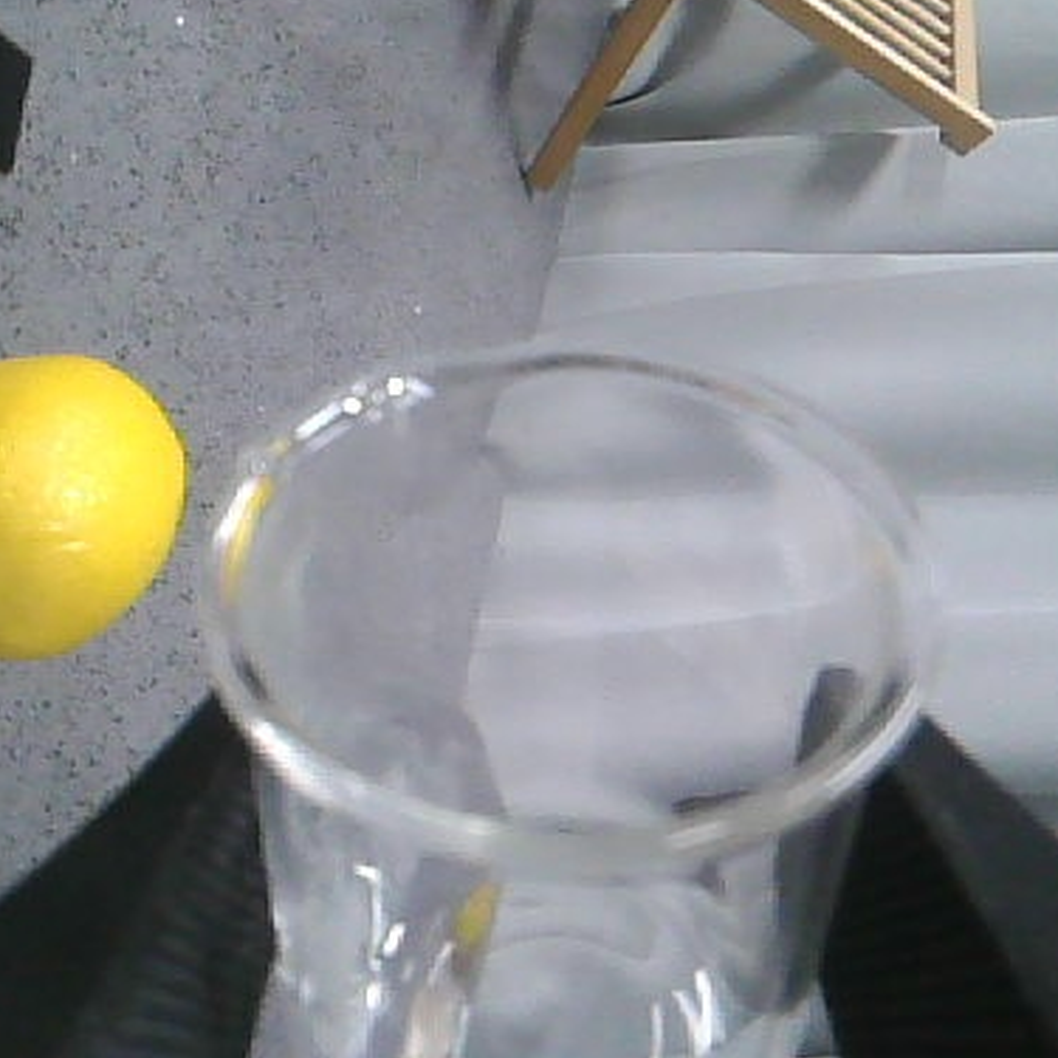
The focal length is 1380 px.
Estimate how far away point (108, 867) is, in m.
0.083
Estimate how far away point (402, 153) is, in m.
0.664
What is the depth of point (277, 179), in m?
0.550
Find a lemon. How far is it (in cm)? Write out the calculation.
Location: (71, 469)
Opposite edges: (37, 656), (79, 357)
Size in the image = √((79 − 37)² + (656 − 357)²) = 302 px
Physical size ≈ 6.9 cm
Distance from the camera = focal length × physical size ÷ size in the image = 1380 × 6.9 ÷ 302 = 31.5 cm
